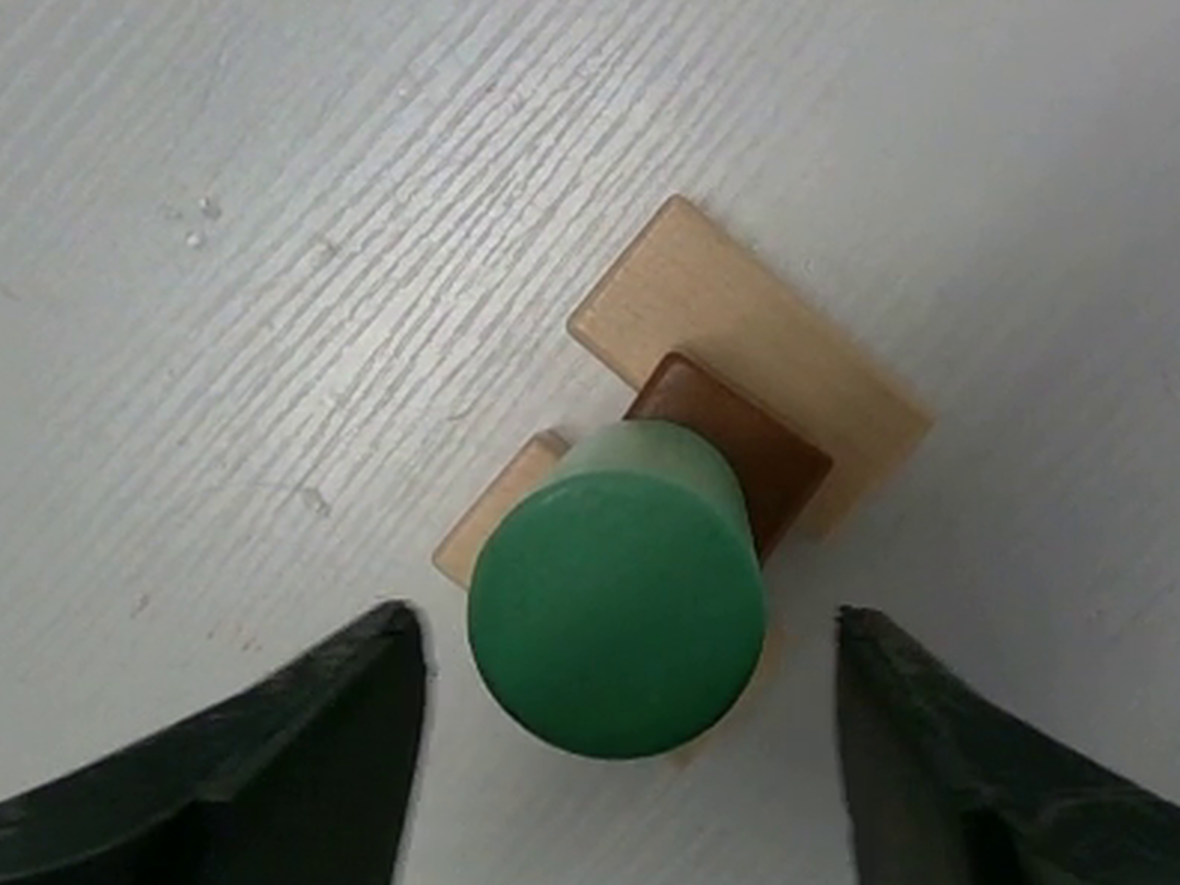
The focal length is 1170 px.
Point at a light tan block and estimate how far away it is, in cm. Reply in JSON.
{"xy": [686, 290], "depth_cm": 19.7}
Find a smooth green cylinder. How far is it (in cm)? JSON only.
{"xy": [615, 603], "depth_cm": 11.5}
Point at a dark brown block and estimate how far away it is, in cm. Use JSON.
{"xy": [782, 469], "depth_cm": 17.2}
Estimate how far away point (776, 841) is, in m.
0.227
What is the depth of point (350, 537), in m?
0.219
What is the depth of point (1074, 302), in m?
0.209
